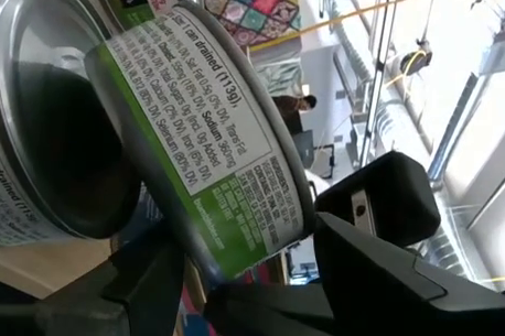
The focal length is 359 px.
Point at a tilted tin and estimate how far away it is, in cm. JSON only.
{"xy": [204, 148], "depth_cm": 8.3}
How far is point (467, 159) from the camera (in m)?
3.940
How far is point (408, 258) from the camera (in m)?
0.073
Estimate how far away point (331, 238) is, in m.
0.088
